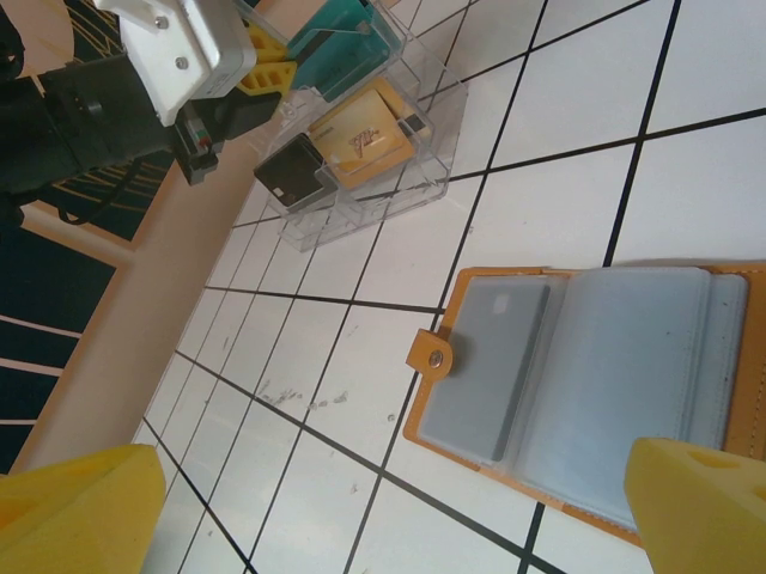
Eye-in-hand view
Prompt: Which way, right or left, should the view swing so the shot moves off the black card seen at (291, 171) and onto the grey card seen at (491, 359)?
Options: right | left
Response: right

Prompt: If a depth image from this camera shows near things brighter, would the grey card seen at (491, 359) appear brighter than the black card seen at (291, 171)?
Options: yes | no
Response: yes

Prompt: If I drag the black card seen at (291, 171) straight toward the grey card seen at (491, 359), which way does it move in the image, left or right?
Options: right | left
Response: right

